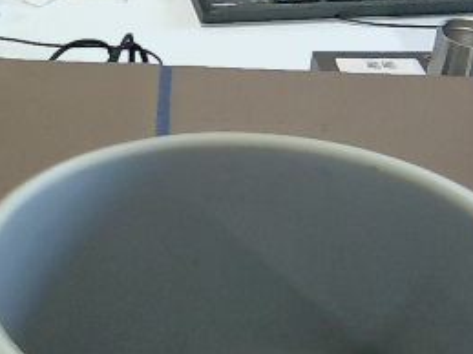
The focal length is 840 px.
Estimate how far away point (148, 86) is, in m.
0.686
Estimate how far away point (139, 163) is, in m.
0.179
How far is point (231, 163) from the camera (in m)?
0.179
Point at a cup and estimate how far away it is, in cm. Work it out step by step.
Location: (468, 46)
Opposite edges: (464, 76), (467, 21)
Apparent size = sqrt((467 - 464)^2 + (76 - 21)^2) = 55 px
Actual size ≈ 5.1 cm
Depth = focal length * actual size / apparent size = 840 * 5.1 / 55 = 77.9 cm
